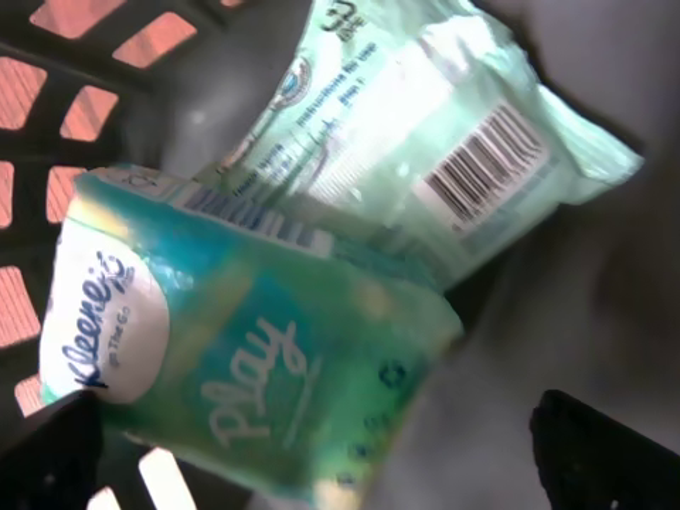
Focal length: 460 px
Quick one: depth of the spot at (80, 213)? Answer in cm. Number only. 8.0
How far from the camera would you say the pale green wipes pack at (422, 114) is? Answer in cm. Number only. 9.7
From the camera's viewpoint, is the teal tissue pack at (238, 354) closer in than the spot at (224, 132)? Yes
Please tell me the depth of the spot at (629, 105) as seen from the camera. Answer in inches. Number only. 4.5
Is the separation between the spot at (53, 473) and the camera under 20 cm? Yes
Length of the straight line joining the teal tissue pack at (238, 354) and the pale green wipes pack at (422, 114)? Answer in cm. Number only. 6.1
